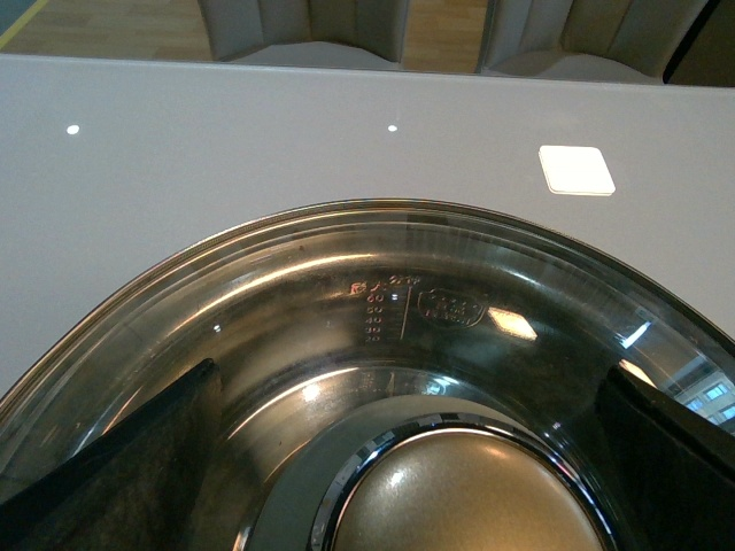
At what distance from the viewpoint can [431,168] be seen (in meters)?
0.42

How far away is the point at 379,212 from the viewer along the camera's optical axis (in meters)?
0.18

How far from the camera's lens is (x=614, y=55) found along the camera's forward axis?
42.76 inches

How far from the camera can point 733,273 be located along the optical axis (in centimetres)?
35.8

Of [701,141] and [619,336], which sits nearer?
[619,336]

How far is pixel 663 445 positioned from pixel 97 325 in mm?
149

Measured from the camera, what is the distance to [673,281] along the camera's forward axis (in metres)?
0.35

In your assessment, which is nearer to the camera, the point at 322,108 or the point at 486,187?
the point at 486,187

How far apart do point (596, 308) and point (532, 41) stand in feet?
3.66

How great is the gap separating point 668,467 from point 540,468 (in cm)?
2.7

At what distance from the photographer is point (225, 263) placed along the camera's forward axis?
163mm

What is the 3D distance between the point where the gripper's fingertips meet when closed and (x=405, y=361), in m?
0.10

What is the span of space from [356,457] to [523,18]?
117.3 cm

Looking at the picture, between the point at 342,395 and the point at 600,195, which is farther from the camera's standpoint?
the point at 600,195

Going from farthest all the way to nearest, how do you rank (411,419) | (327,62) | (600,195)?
(327,62)
(600,195)
(411,419)

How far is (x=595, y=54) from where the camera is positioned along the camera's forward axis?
1.10 m

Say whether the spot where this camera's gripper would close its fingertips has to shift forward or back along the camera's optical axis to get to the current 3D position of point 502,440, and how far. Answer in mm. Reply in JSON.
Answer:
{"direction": "back", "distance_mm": 29}

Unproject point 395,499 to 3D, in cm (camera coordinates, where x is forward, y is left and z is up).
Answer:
(6.7, -0.4, -3.2)

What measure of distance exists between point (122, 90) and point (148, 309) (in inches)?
16.98

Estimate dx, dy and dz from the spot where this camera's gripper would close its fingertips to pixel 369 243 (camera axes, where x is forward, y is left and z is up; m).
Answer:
(0.077, 0.008, 0.036)

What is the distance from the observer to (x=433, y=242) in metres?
0.18

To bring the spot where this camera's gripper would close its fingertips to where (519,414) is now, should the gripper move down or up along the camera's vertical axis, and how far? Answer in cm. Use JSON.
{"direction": "down", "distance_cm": 3.5}

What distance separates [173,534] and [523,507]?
2.41 inches

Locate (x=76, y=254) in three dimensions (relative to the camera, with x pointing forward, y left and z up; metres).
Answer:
(0.351, 0.224, 0.021)

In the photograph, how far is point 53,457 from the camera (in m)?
0.13

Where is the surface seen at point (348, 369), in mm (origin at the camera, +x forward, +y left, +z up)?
(199, 8, -38)

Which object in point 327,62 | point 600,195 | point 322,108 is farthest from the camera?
point 327,62
